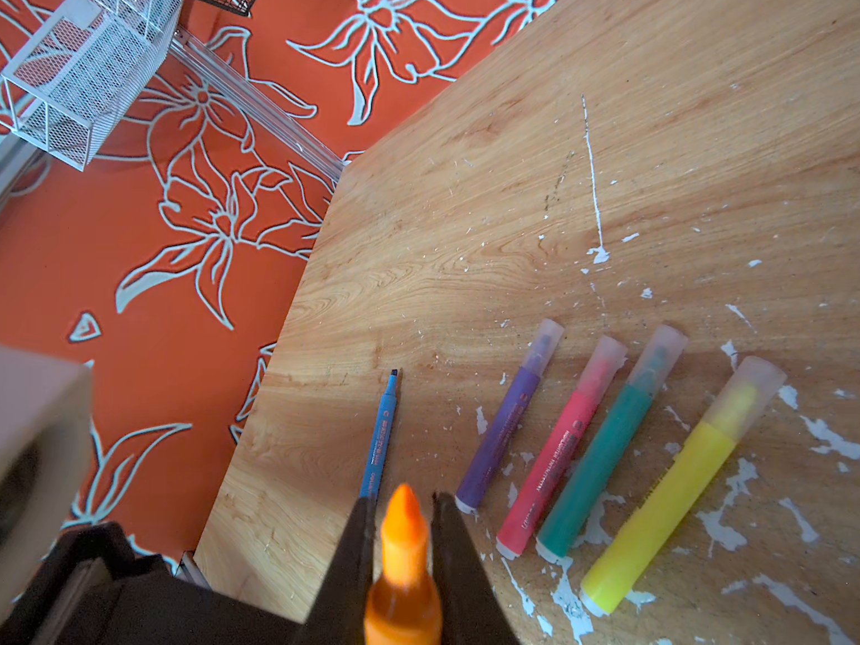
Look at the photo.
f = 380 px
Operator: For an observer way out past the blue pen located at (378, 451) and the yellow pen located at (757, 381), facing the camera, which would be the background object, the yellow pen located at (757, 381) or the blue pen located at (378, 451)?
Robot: the yellow pen
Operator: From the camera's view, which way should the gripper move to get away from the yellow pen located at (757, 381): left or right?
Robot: left
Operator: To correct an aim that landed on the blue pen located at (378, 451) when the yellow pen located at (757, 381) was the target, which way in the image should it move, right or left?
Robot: right
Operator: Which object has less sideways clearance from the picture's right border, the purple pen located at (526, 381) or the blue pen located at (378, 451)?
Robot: the purple pen
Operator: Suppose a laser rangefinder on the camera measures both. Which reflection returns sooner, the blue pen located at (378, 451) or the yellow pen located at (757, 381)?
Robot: the yellow pen
